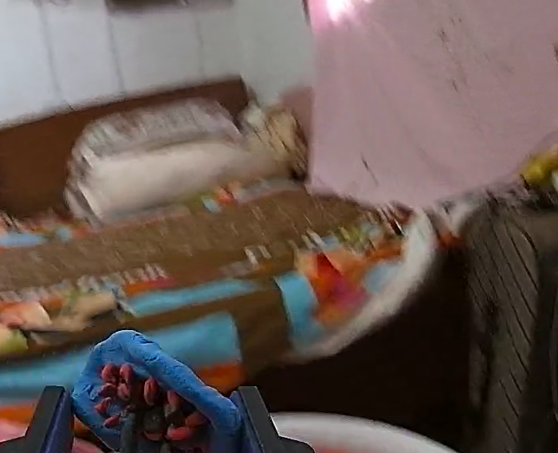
Question: How far away does the surface at column 104, row 110 sit from the point where this was shot? Use feet.
Answer: Approximately 7.7 feet.

Question: how far the surface at column 104, row 110 from the surface at column 451, row 245
Use feet.
Answer: Approximately 6.8 feet.

Question: Estimate the camera's range to the surface at column 276, row 106. Use feet.
Answer: Approximately 7.6 feet.

Question: Between the surface at column 276, row 106 and the surface at column 497, row 68, what's the distance? Use feet.
Answer: Approximately 4.7 feet.

Question: Could you estimate how far the surface at column 497, row 68 is from the camera? Use feet.
Answer: Approximately 3.3 feet.

Question: Of the two, the surface at column 176, row 251 and the surface at column 180, row 187, which is closest to the camera?
Answer: The surface at column 176, row 251.

Question: Okay, the surface at column 161, row 30 versus the surface at column 451, row 245: which one's closer to the camera?
Answer: The surface at column 451, row 245.

